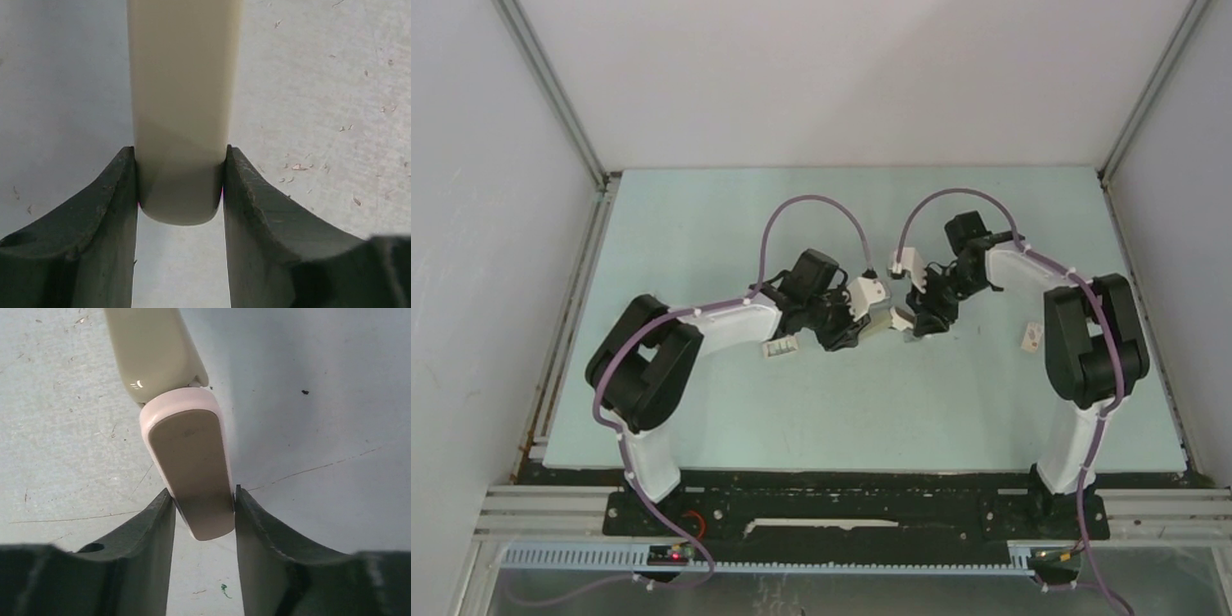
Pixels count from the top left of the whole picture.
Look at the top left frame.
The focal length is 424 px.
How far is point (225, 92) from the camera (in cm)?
11.1
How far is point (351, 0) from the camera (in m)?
0.170
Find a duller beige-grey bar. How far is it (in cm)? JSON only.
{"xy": [180, 35], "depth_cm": 10.1}
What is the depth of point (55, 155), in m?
0.177
